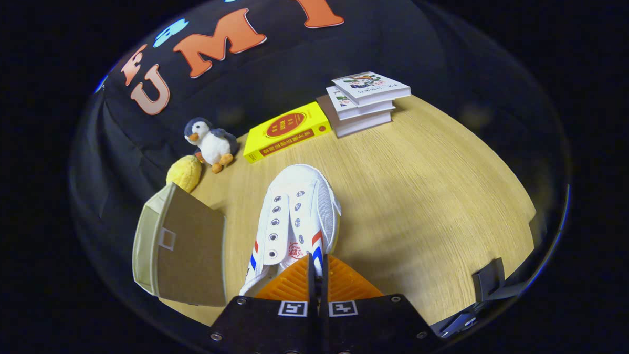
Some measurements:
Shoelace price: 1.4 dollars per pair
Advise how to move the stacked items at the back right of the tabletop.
Support from below, keeping the stack level

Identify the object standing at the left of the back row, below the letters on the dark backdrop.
It is a plush penguin toy.

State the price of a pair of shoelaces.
1.4 dollars

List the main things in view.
White shoe, penguin toy, books, yellow ball-like object, open box, letters, table

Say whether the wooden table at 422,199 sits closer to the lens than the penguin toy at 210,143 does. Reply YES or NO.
YES

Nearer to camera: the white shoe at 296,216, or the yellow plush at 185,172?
the white shoe

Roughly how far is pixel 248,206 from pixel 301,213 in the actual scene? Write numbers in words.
twenty-six centimetres

